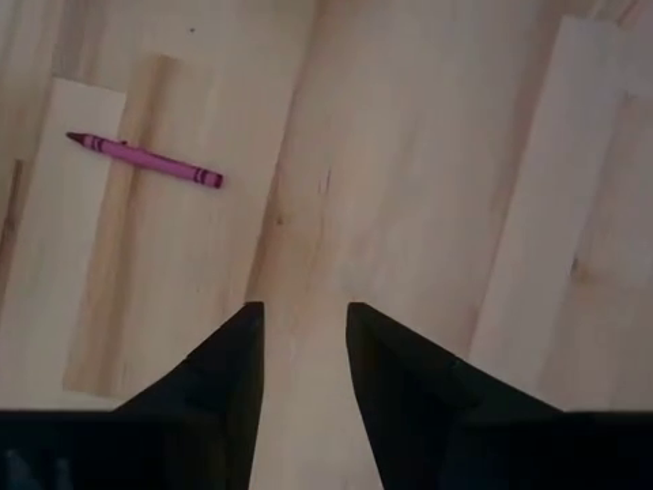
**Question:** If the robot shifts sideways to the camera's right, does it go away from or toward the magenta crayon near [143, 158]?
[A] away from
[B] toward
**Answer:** [A]

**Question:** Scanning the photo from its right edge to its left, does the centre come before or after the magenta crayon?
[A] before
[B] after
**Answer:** [A]

